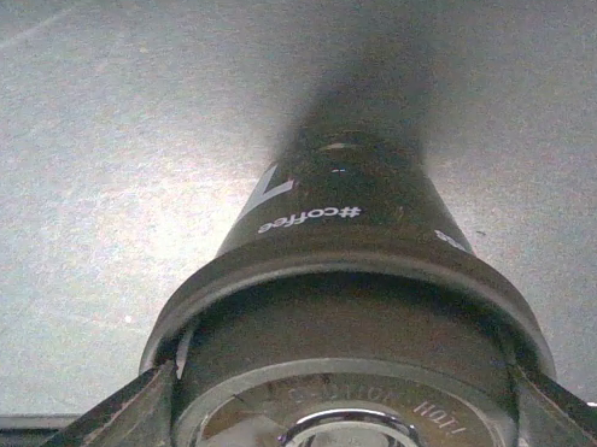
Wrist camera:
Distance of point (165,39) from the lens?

Point (165,39) has a depth from the camera of 0.165 m.

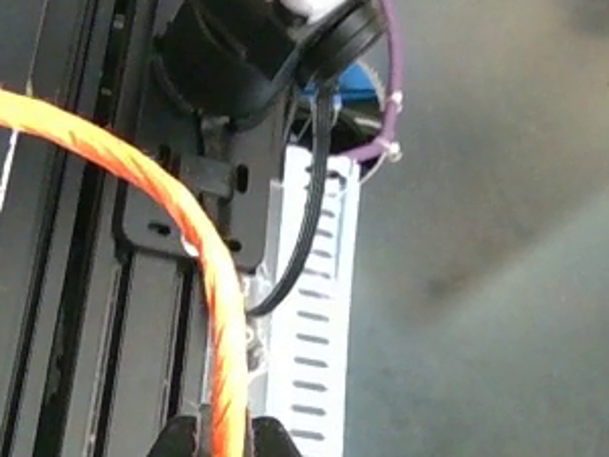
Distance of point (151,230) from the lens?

Point (151,230) has a depth from the camera of 0.355 m.

